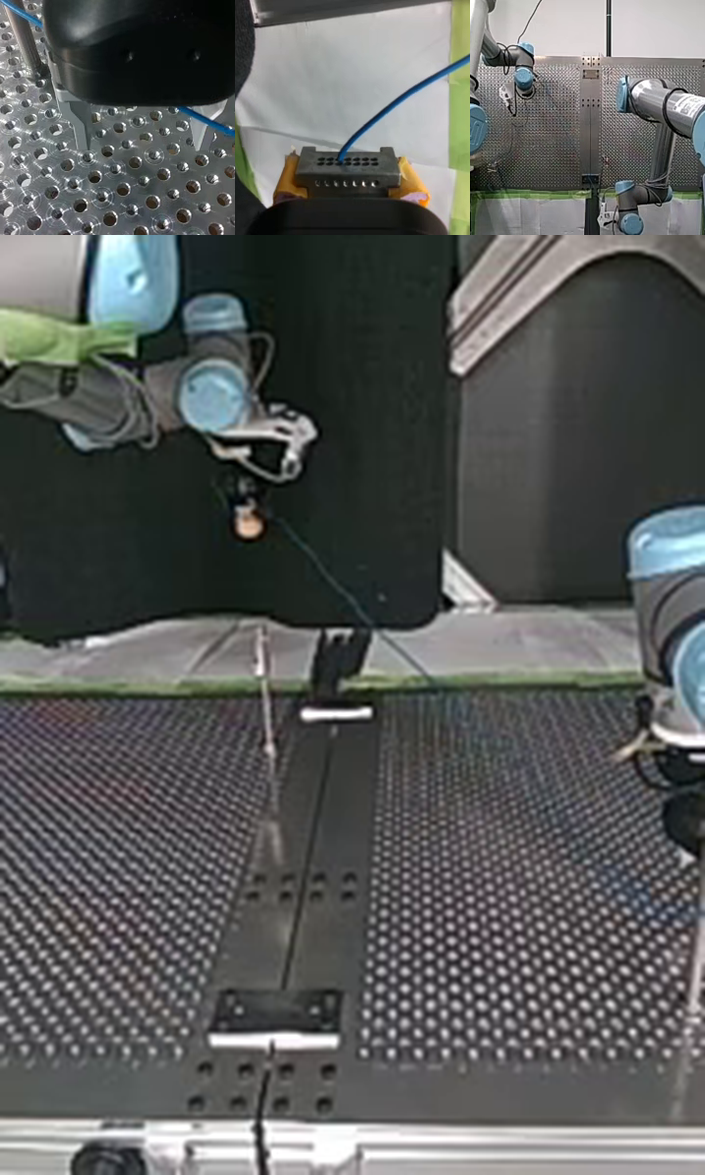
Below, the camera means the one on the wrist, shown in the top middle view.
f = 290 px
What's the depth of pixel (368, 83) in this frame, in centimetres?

About 40.1 cm.

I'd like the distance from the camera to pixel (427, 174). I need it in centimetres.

41.5 cm or so.

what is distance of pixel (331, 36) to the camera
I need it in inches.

Its depth is about 15.6 in.

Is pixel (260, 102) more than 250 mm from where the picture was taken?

yes

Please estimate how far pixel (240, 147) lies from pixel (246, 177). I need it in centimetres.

Best guess: 7.2 cm.

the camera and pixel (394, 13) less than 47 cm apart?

yes

